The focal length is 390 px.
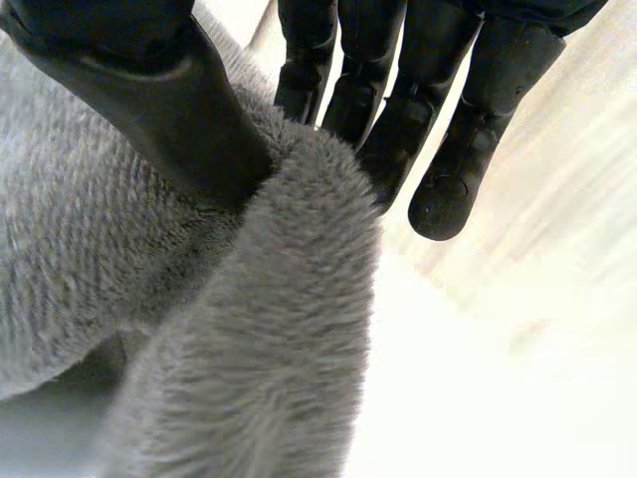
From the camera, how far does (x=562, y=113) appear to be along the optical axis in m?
0.519

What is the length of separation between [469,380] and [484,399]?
30mm

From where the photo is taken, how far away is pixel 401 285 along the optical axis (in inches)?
25.53

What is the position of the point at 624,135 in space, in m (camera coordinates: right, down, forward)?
(0.383, -0.123, 0.480)

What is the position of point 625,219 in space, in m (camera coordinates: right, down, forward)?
(0.382, -0.020, 0.478)

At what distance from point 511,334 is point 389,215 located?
0.840 feet

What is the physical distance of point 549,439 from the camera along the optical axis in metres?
0.509

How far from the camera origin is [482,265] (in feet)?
1.887

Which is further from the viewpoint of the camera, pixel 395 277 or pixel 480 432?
pixel 395 277

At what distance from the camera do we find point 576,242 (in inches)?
19.95

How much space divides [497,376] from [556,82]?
41.6cm

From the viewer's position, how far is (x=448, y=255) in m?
0.604

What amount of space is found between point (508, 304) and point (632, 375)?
0.512 ft

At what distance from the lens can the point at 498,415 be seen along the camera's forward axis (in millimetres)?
487

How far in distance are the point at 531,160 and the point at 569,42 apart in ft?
0.527

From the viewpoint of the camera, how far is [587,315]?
0.498 metres

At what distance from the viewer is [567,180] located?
1.688ft

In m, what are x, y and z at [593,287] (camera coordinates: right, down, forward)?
(0.355, 0.066, 0.495)

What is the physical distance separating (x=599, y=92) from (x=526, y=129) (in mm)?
91
